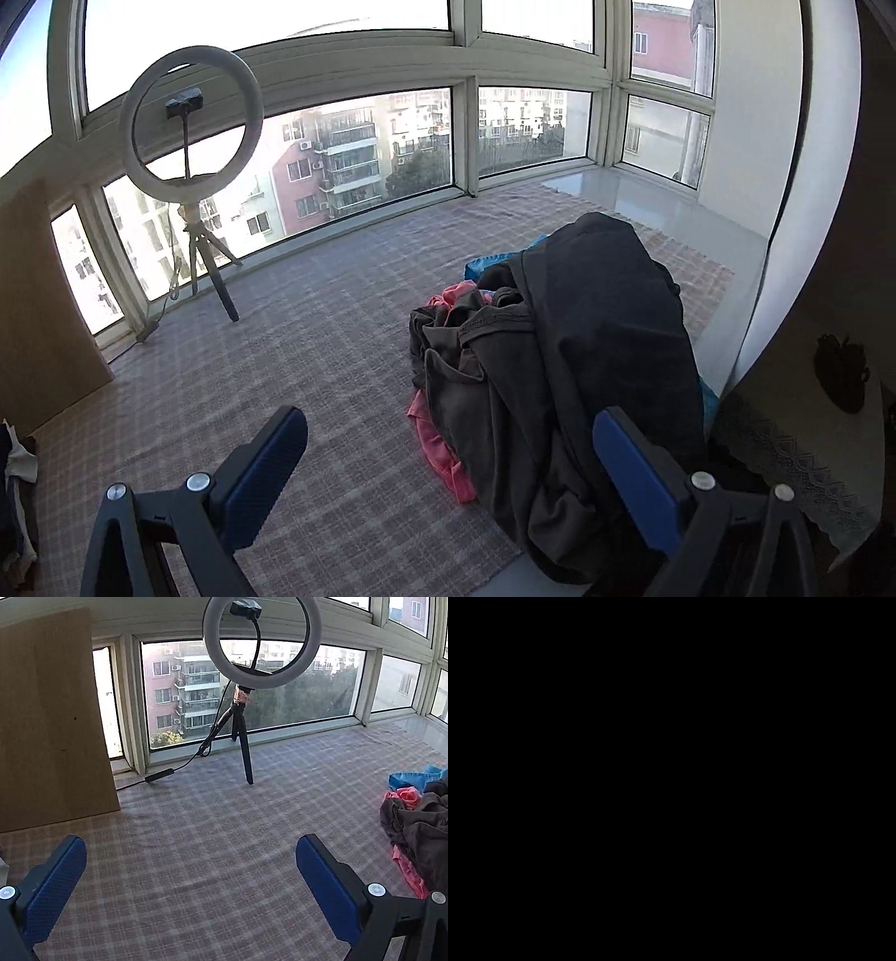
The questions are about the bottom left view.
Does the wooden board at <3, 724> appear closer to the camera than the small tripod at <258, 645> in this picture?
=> Yep.
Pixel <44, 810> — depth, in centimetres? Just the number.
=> 42.6
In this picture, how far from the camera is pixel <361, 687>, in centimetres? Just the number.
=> 90.8
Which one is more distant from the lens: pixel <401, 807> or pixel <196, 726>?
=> pixel <196, 726>
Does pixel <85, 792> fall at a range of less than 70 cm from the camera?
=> Yep.
